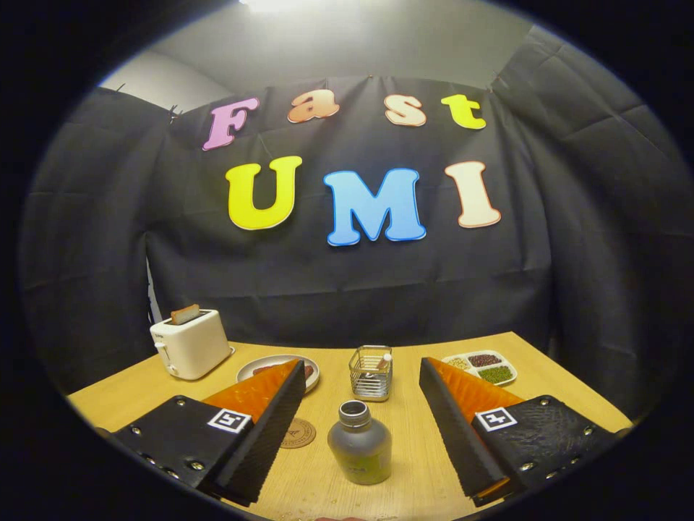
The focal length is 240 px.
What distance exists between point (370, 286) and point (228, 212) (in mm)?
619

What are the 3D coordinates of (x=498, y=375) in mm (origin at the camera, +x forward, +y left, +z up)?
(352, -302, -265)

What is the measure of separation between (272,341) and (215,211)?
0.608m

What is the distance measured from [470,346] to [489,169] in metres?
0.720

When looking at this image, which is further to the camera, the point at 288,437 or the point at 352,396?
the point at 352,396

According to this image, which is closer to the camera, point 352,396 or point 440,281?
point 352,396

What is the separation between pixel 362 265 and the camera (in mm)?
760

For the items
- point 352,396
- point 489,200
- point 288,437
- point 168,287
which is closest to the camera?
point 288,437

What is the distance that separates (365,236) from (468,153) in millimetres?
551

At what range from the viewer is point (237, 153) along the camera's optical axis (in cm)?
82.7

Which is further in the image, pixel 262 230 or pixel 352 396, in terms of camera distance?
pixel 262 230

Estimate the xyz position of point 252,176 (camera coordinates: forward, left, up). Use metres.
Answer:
(0.809, 0.366, 0.368)

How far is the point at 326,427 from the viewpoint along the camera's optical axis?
277 mm

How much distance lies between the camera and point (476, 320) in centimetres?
70.5

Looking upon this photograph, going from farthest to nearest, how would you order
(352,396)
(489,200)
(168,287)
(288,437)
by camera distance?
(168,287) → (489,200) → (352,396) → (288,437)

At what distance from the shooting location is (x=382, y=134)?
2.543 ft

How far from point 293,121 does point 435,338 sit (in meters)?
1.108

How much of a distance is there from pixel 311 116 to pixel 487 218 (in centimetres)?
83.4

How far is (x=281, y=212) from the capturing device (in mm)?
792

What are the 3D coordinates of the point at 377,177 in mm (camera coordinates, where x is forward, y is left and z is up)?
(769, -101, 329)

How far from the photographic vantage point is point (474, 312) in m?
0.707

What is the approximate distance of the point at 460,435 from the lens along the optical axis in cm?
5.9

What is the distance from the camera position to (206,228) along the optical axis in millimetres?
820
